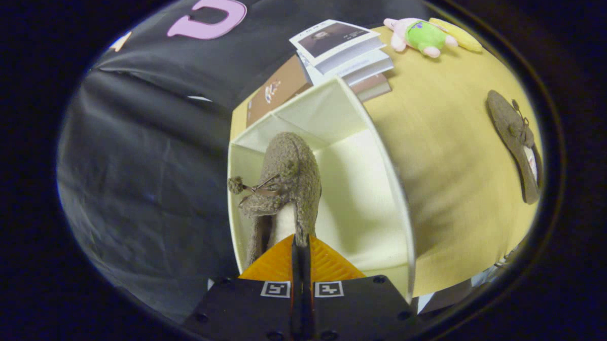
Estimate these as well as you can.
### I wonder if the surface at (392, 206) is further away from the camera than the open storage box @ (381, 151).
Yes.

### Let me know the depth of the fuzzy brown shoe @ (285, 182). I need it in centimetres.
13.8 centimetres.

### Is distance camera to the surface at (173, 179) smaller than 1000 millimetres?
Yes.

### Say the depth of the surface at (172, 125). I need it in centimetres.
55.1 centimetres.

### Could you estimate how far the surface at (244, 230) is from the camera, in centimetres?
20.0 centimetres.

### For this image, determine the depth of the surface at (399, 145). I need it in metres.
0.249 metres.

